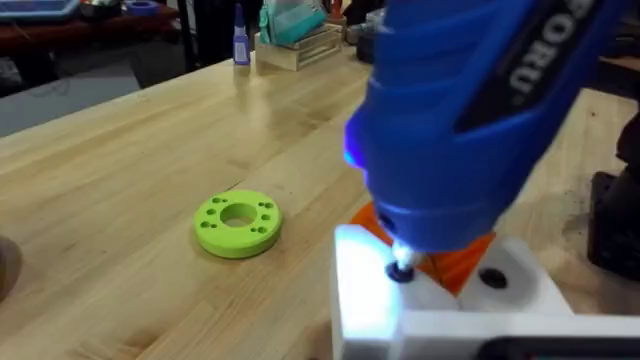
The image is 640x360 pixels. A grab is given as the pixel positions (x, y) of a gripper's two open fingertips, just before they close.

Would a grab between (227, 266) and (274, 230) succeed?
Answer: No

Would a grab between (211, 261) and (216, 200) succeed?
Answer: Yes

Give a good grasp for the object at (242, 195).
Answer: [[181, 237], [241, 226]]

